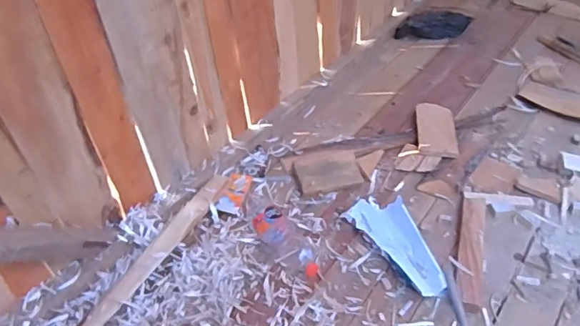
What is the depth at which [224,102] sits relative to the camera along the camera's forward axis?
3.800ft

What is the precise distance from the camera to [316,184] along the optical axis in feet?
3.759

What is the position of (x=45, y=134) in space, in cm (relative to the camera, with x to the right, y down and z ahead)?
(-39.4, -4.7, 79.6)

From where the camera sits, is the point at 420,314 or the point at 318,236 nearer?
the point at 420,314

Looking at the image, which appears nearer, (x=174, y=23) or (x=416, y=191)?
(x=174, y=23)

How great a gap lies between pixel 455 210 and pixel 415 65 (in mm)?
632

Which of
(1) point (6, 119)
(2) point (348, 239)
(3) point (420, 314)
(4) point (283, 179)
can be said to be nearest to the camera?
(1) point (6, 119)

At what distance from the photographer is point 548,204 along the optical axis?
111.0 centimetres

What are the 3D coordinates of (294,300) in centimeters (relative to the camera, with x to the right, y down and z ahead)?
(0.9, 25.8, 92.8)

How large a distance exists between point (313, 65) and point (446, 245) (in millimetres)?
664

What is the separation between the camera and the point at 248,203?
43.25 inches

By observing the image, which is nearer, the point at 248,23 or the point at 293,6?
the point at 248,23

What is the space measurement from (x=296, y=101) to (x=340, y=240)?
470mm

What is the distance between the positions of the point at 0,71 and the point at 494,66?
1.348 meters

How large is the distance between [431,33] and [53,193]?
136.5 cm

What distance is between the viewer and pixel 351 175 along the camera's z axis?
1.154 meters

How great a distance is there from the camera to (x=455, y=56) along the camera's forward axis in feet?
5.222

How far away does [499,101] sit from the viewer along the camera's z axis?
1.371m

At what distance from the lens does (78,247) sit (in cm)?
90.8

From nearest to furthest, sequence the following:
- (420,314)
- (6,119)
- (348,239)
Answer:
(6,119), (420,314), (348,239)

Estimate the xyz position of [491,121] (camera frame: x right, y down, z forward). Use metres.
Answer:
(0.541, -0.113, 1.331)

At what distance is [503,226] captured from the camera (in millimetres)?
1061

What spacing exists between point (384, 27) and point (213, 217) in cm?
99.2
